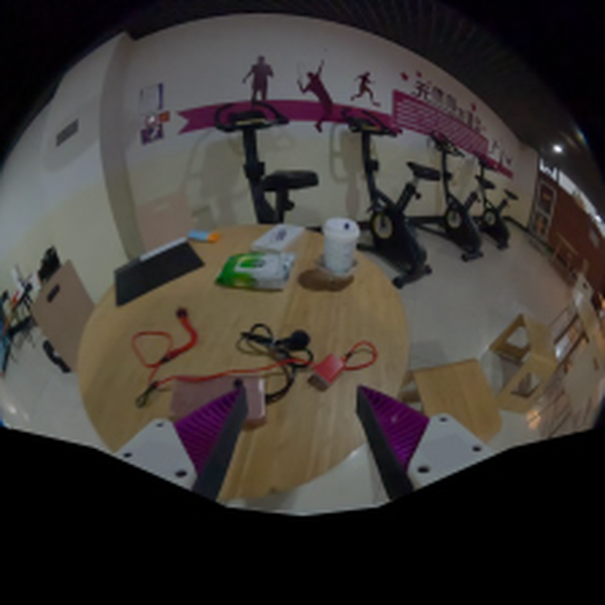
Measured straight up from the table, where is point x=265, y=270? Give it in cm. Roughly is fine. 4 cm.
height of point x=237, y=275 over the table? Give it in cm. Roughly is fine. 3 cm.
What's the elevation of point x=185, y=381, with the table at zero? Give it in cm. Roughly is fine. 3 cm.
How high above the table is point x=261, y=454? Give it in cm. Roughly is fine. 0 cm.
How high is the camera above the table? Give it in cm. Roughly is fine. 38 cm.
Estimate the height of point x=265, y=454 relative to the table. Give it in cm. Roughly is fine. 0 cm.
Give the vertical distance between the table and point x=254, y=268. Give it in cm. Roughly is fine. 4 cm.
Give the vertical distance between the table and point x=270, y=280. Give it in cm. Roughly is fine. 3 cm.
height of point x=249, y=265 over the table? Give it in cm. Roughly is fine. 4 cm.
